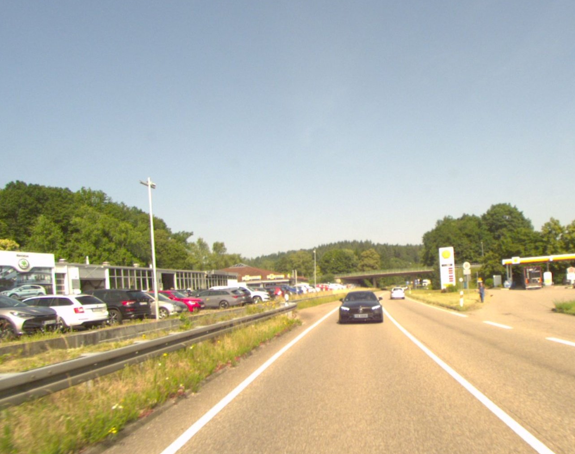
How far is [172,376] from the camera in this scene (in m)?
6.99

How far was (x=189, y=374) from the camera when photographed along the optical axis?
22.8 ft

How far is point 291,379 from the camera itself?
730cm

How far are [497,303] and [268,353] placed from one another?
2382cm

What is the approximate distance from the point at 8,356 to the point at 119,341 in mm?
4265

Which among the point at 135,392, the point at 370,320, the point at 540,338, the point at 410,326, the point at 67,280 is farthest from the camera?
the point at 67,280

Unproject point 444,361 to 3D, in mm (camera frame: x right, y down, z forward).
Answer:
(3495, 2934, 8292)

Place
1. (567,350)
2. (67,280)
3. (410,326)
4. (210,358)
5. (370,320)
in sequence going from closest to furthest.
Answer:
(210,358) < (567,350) < (410,326) < (370,320) < (67,280)

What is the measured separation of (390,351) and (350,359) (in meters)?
1.57

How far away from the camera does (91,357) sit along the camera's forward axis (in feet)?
41.4

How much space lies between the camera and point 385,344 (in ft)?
37.0

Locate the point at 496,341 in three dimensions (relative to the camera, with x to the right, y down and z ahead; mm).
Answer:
(6220, 3309, 10918)

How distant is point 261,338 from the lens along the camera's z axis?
11.3 meters

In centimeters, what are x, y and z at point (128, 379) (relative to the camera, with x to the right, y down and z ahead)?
(-216, 213, 578)

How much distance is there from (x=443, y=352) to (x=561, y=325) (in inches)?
326

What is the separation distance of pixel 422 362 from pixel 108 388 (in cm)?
599

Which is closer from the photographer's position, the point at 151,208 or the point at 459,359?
the point at 459,359

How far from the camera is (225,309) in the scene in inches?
1049

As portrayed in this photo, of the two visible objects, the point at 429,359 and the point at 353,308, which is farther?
the point at 353,308

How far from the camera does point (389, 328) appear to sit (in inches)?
604

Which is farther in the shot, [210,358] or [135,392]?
[210,358]

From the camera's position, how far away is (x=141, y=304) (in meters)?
19.5

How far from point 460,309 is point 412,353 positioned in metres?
15.3
